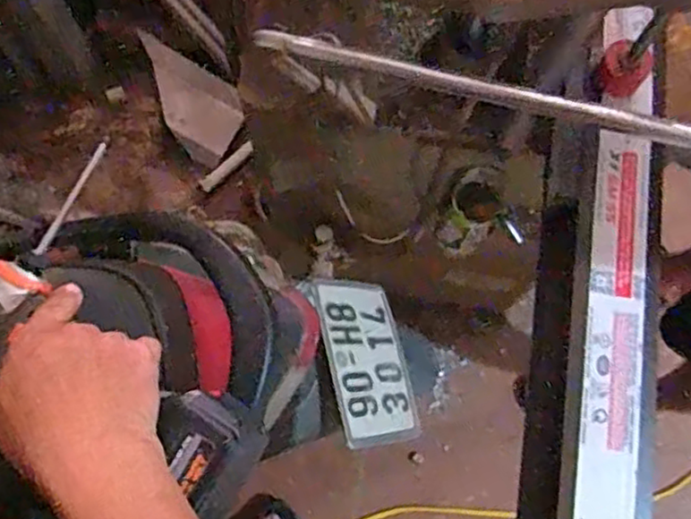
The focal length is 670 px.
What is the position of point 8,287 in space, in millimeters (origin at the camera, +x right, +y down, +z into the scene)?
(-237, 20, 471)

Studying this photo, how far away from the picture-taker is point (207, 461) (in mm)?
404

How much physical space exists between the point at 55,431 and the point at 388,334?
0.515m

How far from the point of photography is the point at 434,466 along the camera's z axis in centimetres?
135.8

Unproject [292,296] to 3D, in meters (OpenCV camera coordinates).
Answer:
(-0.045, 0.031, 0.568)

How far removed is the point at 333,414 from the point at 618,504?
12.65 inches

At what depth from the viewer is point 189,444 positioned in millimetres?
405

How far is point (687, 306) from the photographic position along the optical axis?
3.195 feet

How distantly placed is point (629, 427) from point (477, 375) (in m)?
0.893

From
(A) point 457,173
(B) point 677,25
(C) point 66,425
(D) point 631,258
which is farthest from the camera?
(A) point 457,173

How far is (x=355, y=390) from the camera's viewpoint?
74.4cm

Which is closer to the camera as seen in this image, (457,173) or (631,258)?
(631,258)

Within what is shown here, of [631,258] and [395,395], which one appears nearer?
[631,258]

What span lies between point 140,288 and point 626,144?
16.54 inches

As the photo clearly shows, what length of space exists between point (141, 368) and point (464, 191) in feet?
1.594

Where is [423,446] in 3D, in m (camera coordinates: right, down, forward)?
(0.160, 0.383, 1.370)

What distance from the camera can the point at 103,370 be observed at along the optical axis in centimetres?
39.4

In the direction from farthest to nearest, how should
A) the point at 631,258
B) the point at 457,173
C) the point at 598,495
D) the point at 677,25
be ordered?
the point at 457,173 → the point at 677,25 → the point at 631,258 → the point at 598,495

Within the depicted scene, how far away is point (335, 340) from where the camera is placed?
0.751 metres

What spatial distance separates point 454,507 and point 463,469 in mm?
76

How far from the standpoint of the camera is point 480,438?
4.400 feet

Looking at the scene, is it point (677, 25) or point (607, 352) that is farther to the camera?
point (677, 25)

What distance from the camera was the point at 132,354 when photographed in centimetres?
41.1
